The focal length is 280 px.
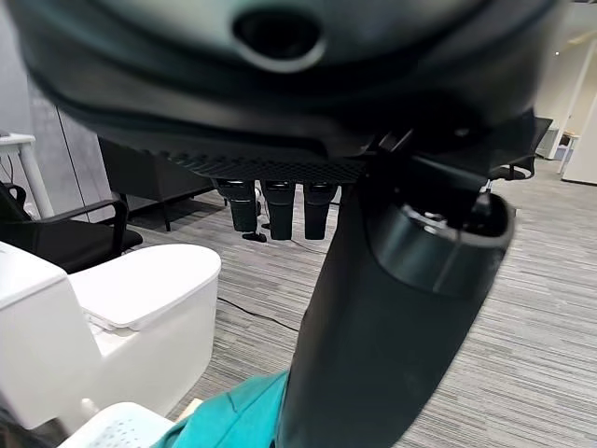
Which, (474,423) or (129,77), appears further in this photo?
(474,423)

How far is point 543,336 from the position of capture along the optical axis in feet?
3.73

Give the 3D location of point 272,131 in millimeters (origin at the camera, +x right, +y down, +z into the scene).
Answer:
(-8, -20, 56)

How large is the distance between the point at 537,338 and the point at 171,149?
58.59 inches

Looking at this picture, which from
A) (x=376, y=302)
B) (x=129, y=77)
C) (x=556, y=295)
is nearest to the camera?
(x=129, y=77)

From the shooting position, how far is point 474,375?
99.1 centimetres

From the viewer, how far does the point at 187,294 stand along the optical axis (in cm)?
78.6

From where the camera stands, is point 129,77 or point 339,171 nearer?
point 129,77

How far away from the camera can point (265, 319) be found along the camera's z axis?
46.62 inches

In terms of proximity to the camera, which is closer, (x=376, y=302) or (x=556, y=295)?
(x=376, y=302)

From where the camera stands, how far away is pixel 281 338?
110.7 centimetres

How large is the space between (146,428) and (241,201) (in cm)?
37.7

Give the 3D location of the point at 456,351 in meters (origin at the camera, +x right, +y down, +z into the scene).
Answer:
(0.035, 0.029, 0.069)

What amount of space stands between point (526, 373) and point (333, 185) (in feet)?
4.19

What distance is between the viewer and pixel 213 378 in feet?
3.15

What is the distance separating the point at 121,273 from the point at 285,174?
839 mm

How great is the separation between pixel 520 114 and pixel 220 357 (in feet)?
3.76

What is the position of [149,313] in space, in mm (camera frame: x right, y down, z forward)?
(-391, 190, 687)

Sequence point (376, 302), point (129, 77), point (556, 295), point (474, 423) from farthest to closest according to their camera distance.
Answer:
point (556, 295) > point (474, 423) > point (376, 302) > point (129, 77)

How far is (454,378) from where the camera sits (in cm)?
98.2

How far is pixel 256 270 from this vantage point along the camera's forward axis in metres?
1.47

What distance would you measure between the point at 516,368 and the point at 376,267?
1.29 m

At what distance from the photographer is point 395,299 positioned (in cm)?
6.5
